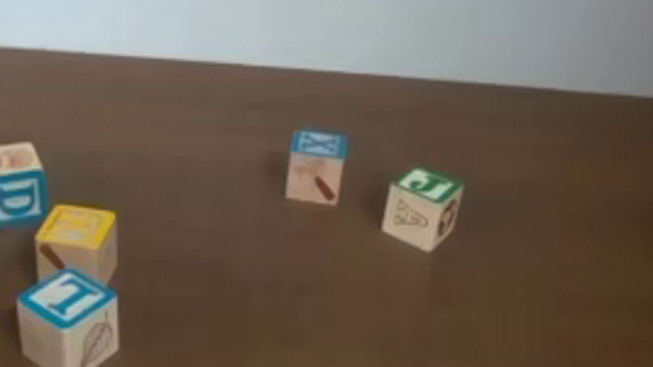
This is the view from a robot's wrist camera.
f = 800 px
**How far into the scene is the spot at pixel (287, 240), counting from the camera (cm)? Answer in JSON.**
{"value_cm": 43.2}

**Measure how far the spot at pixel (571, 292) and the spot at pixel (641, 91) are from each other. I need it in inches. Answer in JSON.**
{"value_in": 12.3}

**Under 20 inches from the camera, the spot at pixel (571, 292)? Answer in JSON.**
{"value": true}

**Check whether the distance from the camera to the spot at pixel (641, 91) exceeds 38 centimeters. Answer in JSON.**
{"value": true}

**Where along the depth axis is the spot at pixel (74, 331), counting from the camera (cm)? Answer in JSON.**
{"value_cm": 30.7}

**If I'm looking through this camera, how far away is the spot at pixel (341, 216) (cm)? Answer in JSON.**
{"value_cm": 45.9}

